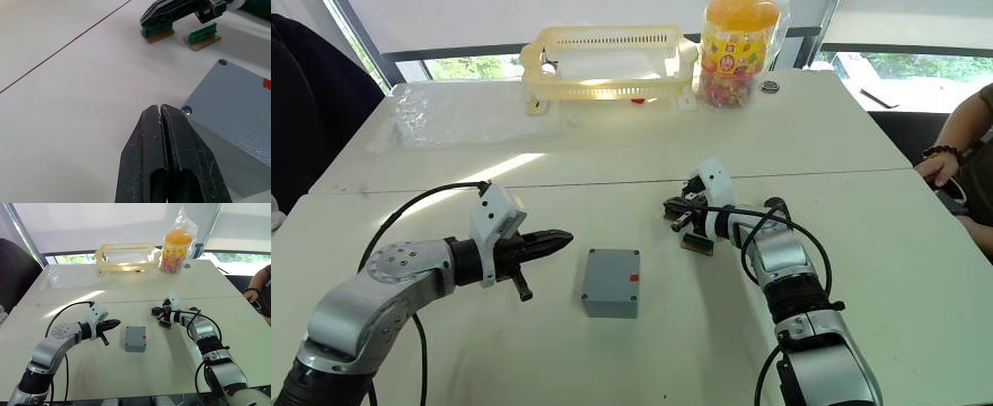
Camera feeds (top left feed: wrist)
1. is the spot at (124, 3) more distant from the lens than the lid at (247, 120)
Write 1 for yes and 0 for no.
1
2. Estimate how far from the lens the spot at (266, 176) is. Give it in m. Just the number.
0.113
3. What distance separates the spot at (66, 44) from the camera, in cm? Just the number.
26.1
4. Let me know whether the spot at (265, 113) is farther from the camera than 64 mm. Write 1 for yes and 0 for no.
1
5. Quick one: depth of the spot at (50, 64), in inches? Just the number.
9.5
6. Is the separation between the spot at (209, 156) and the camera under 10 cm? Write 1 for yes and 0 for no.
1
